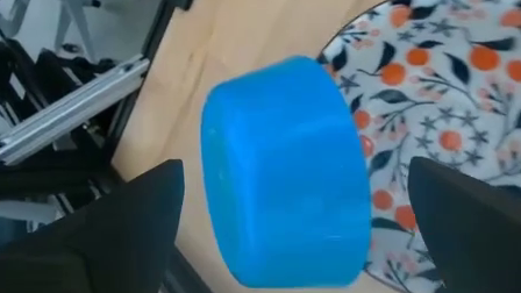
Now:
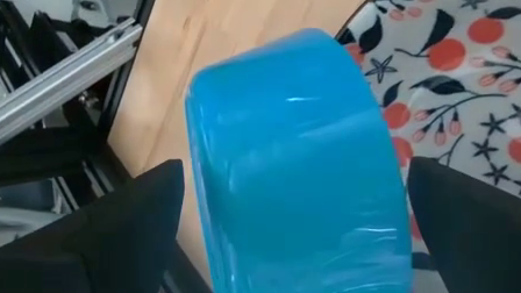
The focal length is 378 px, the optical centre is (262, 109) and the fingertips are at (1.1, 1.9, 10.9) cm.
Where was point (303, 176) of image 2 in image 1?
[296, 154]
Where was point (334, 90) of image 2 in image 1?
[317, 94]
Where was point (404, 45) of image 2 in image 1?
[363, 67]
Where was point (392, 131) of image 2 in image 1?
[358, 131]
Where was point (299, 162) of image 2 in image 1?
[293, 144]
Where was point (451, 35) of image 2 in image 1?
[395, 59]
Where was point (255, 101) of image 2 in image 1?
[263, 103]
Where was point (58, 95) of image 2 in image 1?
[74, 119]
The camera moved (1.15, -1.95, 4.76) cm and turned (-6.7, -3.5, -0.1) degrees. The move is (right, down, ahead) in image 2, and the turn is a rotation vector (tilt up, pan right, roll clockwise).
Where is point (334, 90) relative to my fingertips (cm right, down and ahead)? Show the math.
Match in image 1: (317, 94)
Lens distortion: small
Without the rotation = (317, 94) rotated by (6.7, 3.5, 0.1) degrees = (342, 49)
Parallax in y = 49 - 90 = -41 px
Pixels from centre = 49 - 109 = -60 px
Depth = (focal length * move down - pixels from centre * move ahead) / parallax = (378 * (-1.95) - (-60) * 4.76) / (-41) = (-737.1 - (-285.6)) / (-41) = -451.5 / (-41) = 11.0 cm
Right of the camera = (x - centre x) * depth / focal length = (334 - 262) * 11.0 / 378 = 2.1 cm
Down from the camera = (y - centre y) * depth / focal length = (90 - 109) * 11.0 / 378 = -0.6 cm
From the fingertips = (right, down, depth) - fingertips = (2.1, -0.6, 11.0) - (1.1, 1.9, 10.9) = (1.0, -2.5, 0.1) cm
Is that point where the fingertips would close? no
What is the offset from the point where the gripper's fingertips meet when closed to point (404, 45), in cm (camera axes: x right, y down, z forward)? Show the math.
Match in image 1: (363, 67)
Lens distortion: small
Without the rotation = (363, 67) rotated by (6.7, 3.5, 0.1) degrees = (391, 20)
Parallax in y = 20 - 45 = -25 px
Pixels from centre = 20 - 109 = -89 px
Depth = (focal length * move down - pixels from centre * move ahead) / parallax = (378 * (-1.95) - (-89) * 4.76) / (-25) = (-737.1 - (-423.64)) / (-25) = -313.46 / (-25) = 12.5 cm
Right of the camera = (x - centre x) * depth / focal length = (404 - 262) * 12.5 / 378 = 4.7 cm
Down from the camera = (y - centre y) * depth / focal length = (45 - 109) * 12.5 / 378 = -2.1 cm
From the fingertips = (right, down, depth) - fingertips = (4.7, -2.1, 12.5) - (1.1, 1.9, 10.9) = (3.6, -4.0, 1.6) cm
Is that point where the fingertips would close? no
